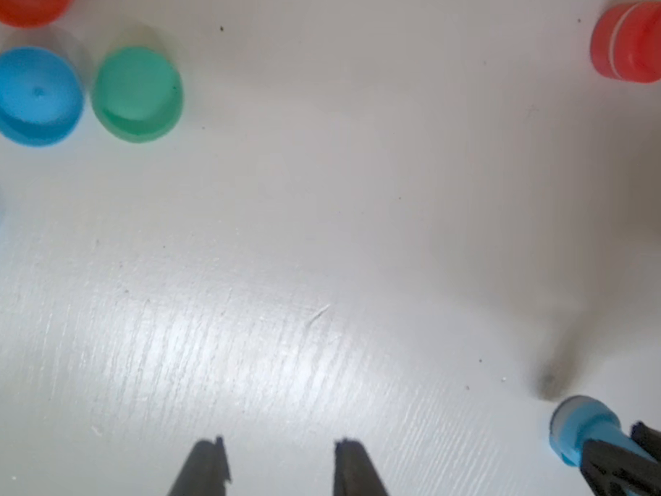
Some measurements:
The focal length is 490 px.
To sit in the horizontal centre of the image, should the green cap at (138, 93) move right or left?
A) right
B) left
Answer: A
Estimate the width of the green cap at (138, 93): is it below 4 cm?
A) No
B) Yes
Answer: B
